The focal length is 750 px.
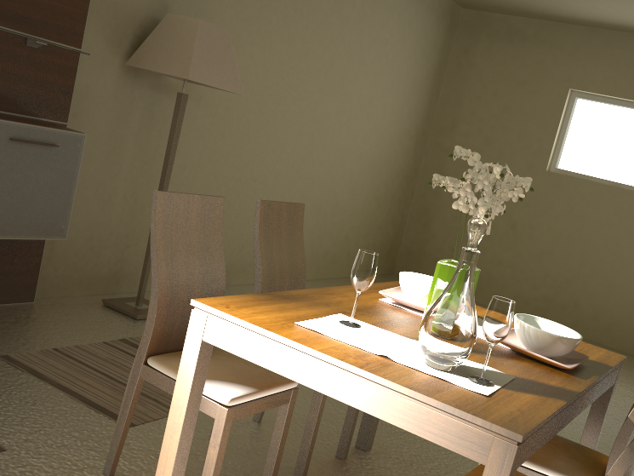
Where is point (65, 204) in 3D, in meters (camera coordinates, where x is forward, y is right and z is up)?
(3.99, -1.30, 0.17)

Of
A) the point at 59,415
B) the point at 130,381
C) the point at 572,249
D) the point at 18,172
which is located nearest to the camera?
the point at 130,381

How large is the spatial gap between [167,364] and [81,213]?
2.33 meters

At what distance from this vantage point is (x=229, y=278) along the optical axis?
19.6ft

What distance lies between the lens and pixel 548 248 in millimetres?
7593

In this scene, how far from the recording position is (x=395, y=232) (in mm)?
8260

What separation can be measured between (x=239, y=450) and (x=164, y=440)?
3.05ft

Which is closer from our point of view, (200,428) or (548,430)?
(548,430)

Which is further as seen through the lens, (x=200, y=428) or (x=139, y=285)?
(x=139, y=285)

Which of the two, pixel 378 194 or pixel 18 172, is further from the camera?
pixel 378 194

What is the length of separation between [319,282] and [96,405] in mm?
3968

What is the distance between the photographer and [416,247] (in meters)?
8.37

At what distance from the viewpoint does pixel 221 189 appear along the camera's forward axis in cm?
561

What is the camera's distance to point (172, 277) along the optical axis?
2590 millimetres

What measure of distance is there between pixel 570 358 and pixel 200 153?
3.40m

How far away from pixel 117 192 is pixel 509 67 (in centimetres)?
470

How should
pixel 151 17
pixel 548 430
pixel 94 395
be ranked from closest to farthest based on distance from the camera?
pixel 548 430 → pixel 94 395 → pixel 151 17

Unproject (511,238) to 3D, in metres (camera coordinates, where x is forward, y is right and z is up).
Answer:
(7.79, 2.04, 0.00)

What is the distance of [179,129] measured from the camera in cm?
460

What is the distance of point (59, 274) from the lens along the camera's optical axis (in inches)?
180

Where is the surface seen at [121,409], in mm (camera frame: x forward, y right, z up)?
(2622, -672, -589)

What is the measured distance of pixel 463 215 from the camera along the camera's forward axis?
809 centimetres

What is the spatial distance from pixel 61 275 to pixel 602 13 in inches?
203
